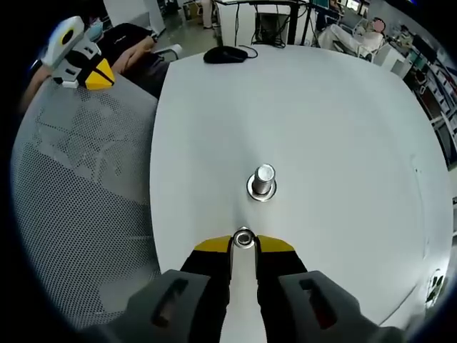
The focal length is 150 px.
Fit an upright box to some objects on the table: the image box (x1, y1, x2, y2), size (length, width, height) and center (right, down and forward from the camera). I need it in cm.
silver metal bolt: [246, 164, 276, 202]; [3.5, 2.6, 7.0]; [3.7, 1.7, 16.4] cm

